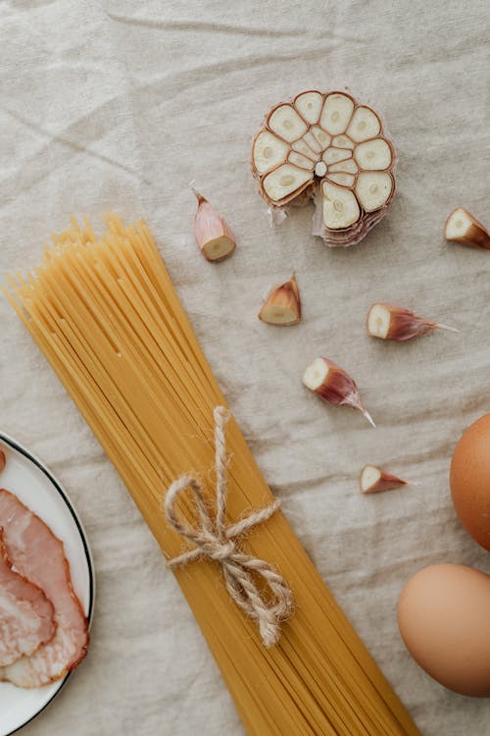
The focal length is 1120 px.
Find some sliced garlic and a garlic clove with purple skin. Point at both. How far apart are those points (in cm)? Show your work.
Sliced garlic: at (331, 163), depth ≈ 41.8 cm
Garlic clove with purple skin: at (334, 386), depth ≈ 43.0 cm
Gap in the image plane ≈ 8.3 cm
Depth gap = 43.0 - 41.8 = 1.2 cm
Total distance = sqrt(gap in the image plane^2 + depth gap^2) = sqrt(8.3^2 + 1.2^2) = 8.4 cm
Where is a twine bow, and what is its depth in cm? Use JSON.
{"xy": [227, 548], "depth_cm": 41.3}
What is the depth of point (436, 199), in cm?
43.6
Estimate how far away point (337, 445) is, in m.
0.437
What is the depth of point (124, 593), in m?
0.440
